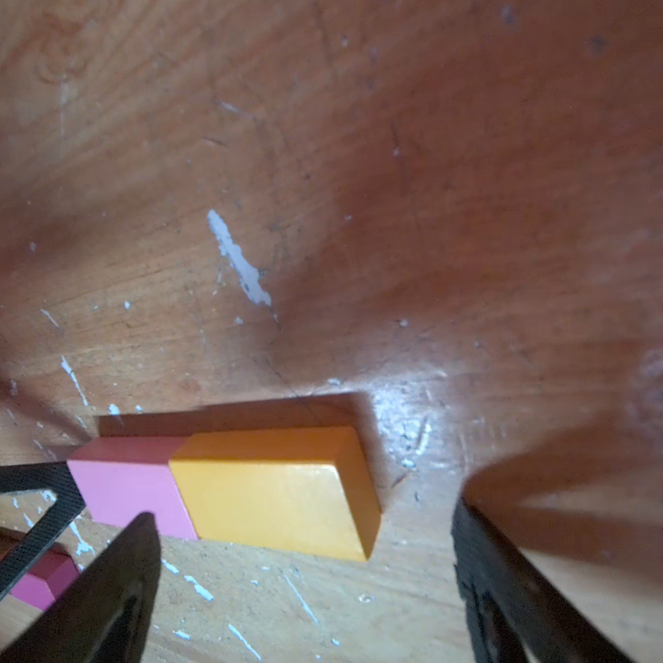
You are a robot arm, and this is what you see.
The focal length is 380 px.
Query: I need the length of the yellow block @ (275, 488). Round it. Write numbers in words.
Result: six centimetres
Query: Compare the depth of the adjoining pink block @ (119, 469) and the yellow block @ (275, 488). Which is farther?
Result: the adjoining pink block
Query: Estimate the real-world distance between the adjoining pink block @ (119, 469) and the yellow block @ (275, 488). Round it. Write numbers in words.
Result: six centimetres
